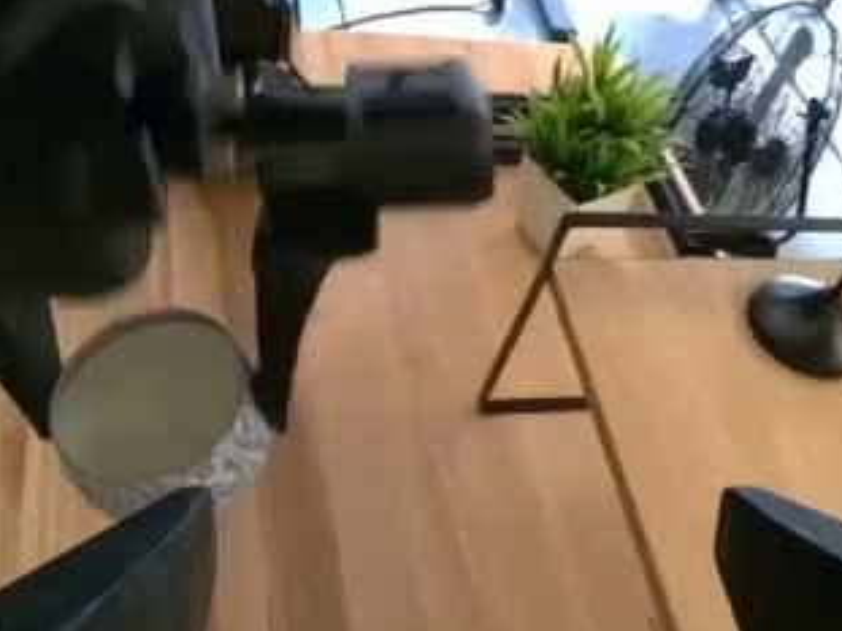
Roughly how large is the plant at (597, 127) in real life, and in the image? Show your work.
Actual span ≈ 10.6 cm
Edge pixels: (549, 176), (651, 74)
Span in the image = sqrt((651 - 549)^2 + (176 - 74)^2) = 144 px
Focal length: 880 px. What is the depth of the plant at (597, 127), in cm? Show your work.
Depth = focal length * actual span / span in the image = 880 * 10.6 / 144 = 64.8 cm
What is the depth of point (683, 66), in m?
2.51
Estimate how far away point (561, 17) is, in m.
2.54
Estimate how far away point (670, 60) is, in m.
2.51
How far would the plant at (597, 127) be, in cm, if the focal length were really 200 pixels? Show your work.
Depth = focal length * actual span / span in the image = 200 * 10.6 / 144 = 14.7 cm
